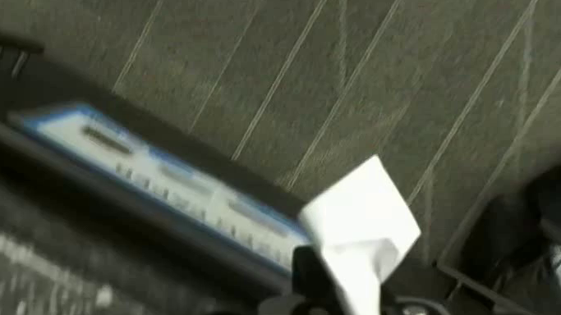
**Question:** Tell me the distance between the camera and the crumpled paper seen at (360, 208). Use a full sentence.
**Answer:** Looking through the camera, the crumpled paper seen at (360, 208) is about 6.0 inches away.

**Question:** How far off is the crumpled paper seen at (360, 208) from the carpet seen at (319, 26)? Reply in plain English.
**Answer:** Straight-line distance, the carpet seen at (319, 26) to the crumpled paper seen at (360, 208): 35.5 inches.

**Question:** Tell me the distance between the camera and the carpet seen at (319, 26). Answer in a sentence.
**Answer:** The distance between the camera and the carpet seen at (319, 26) comes out to 40.3 inches.

**Question:** Given the spot at (413, 101) and the spot at (16, 130), return the one farther from the camera. Use a full sentence.
**Answer:** Ranking the spot at (413, 101) and the spot at (16, 130) by depth, the farther comes out as the spot at (413, 101).

**Question:** Estimate how far from the lens the spot at (53, 237) is. Use a full sentence.
**Answer:** From the lens, the spot at (53, 237) is about 6.5 inches away.

**Question:** How far from the camera would you say the spot at (236, 85) is? Tell me briefly.
**Answer:** The scene depth at the spot at (236, 85) is 39.8 inches.

**Question:** I'm trying to tell which is farther from the camera, the spot at (11, 210) or the spot at (503, 57). Use a full sentence.
**Answer:** Seen from the camera, of the spot at (11, 210) and the spot at (503, 57) the further one is the spot at (503, 57).

**Question:** The spot at (11, 210) to the spot at (16, 130), how far? Use a full sentence.
**Answer:** The spot at (11, 210) and the spot at (16, 130) are 7.0 inches apart.

